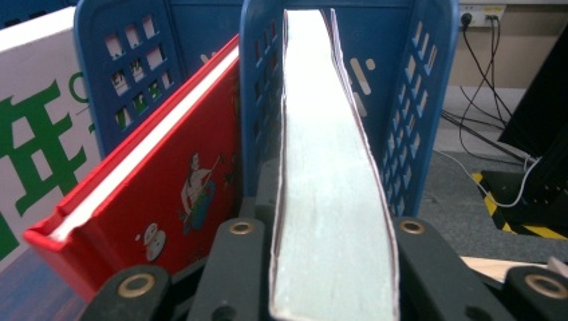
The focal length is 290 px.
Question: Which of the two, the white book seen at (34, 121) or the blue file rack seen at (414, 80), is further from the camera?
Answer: The blue file rack is further.

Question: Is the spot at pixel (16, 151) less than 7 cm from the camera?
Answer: no

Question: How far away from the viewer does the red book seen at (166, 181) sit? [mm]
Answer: Its depth is about 91 mm.

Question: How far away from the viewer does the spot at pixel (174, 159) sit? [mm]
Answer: It's roughly 94 mm from the lens.

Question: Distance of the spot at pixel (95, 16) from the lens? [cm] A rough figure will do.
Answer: 14 cm or so.

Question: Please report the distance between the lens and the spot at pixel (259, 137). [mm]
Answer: About 159 mm from the camera.

